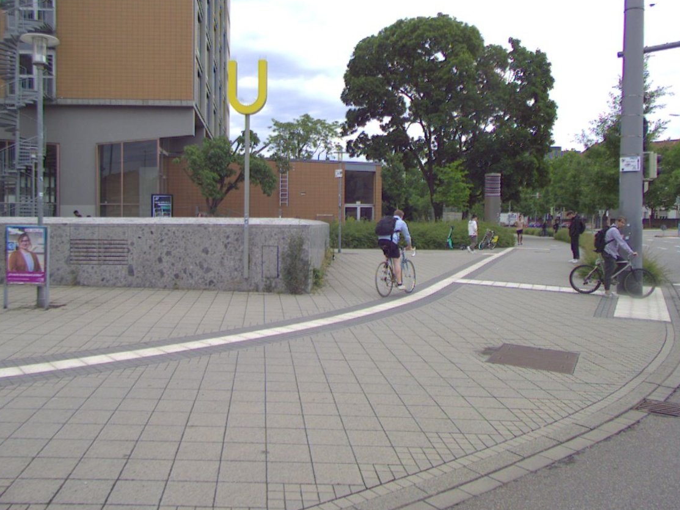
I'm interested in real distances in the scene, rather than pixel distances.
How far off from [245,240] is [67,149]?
82.5 ft

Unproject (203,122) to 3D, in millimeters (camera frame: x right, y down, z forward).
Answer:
(-9146, -8567, 39853)

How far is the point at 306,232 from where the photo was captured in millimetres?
11872

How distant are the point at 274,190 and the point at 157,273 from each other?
2655 centimetres

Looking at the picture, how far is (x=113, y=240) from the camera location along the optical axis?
11949mm

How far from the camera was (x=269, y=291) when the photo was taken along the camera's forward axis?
11.9 m

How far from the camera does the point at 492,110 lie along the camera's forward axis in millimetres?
59704

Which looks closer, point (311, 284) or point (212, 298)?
point (212, 298)

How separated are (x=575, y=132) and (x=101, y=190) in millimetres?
29067

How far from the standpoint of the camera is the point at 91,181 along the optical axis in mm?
32665

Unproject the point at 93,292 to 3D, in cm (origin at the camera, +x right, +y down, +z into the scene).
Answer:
(-455, 68, 1088)

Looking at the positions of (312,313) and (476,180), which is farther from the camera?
(476,180)

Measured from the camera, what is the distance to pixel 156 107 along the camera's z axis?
33.0m

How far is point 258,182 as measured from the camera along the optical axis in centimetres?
3232

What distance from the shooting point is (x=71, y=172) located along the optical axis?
32.5 m

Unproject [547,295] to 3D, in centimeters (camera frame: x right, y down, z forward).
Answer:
(431, 80, 1322)

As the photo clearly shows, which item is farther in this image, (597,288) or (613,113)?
(613,113)

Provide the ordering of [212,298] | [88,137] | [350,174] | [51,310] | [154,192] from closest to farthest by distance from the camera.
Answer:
[51,310], [212,298], [88,137], [154,192], [350,174]

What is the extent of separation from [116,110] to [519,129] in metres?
31.9

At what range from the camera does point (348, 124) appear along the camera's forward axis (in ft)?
209

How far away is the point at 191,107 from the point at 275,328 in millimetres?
27691

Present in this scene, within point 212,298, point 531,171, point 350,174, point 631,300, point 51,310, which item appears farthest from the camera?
point 531,171

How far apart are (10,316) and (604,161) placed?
1850 centimetres
